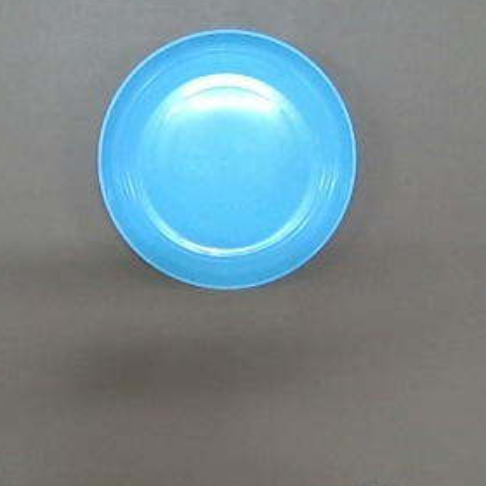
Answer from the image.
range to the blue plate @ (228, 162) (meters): 0.535
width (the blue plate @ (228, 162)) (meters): 0.197
